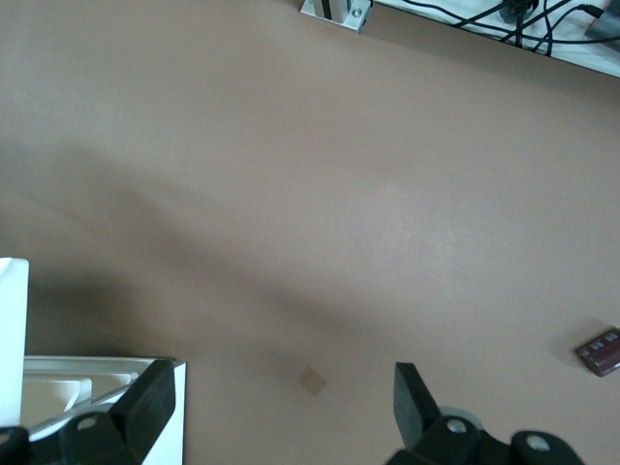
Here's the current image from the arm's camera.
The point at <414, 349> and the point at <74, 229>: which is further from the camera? point at <74, 229>
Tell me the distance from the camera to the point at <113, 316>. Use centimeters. 48.8
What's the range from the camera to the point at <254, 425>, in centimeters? 45.0
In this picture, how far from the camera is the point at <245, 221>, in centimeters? 47.1
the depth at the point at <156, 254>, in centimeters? 48.5
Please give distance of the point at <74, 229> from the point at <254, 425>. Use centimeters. 35.3
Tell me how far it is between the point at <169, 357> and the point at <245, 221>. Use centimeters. 19.9
